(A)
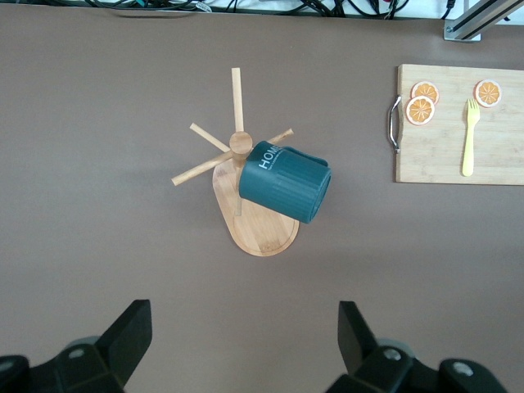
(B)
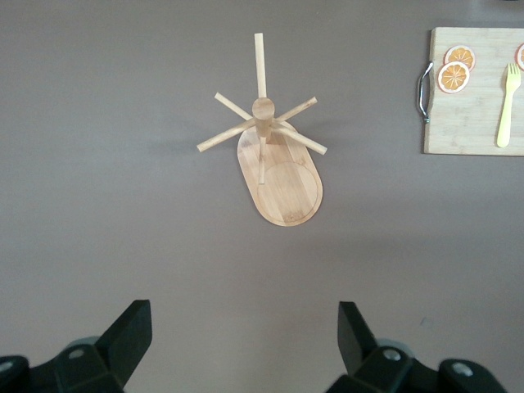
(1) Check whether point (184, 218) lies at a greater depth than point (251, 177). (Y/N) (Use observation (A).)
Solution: Y.
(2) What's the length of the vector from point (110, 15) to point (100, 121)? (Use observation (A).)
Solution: It's about 20.2 cm.
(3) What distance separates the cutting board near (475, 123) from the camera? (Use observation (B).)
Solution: It's about 61.4 cm away.
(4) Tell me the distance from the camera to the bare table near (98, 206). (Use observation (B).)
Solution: Around 64.1 cm.
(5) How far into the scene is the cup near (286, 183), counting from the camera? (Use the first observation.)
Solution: The camera is 37.7 cm from the cup near (286, 183).
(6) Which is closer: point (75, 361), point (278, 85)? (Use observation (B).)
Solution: That's point (75, 361).
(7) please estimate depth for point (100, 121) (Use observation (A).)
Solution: The depth is 60.1 cm.
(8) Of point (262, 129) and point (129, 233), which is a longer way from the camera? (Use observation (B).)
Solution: Point (129, 233) is the more distant one.
